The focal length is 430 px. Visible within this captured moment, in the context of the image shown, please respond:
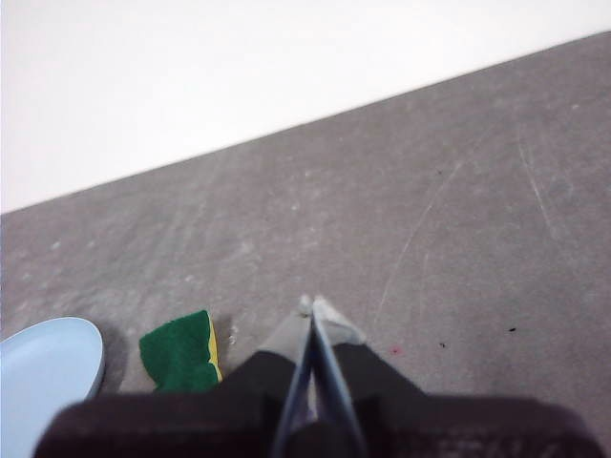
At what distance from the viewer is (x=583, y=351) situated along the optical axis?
30.0cm

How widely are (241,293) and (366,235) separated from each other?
5.89 inches

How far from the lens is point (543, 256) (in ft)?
1.231

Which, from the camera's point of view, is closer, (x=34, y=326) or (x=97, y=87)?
(x=34, y=326)

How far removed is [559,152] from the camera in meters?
0.482

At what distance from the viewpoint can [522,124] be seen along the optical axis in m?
0.550

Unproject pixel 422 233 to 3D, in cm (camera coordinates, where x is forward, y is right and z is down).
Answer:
(44.7, 11.4, 0.6)

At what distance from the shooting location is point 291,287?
44.3cm

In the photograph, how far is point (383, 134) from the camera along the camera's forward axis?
65.2 centimetres

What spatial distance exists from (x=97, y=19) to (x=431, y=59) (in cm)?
53.8

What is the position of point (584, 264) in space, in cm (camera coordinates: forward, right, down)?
(35.5, 22.3, 3.0)

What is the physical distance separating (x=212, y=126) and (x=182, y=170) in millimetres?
96

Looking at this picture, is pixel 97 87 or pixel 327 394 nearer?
pixel 327 394

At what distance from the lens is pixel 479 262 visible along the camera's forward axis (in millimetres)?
391

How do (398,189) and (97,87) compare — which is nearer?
(398,189)

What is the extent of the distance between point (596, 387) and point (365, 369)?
269mm

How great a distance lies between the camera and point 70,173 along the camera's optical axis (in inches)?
32.60

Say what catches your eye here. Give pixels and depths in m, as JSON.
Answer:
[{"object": "sponge", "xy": [182, 352], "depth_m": 0.374}]
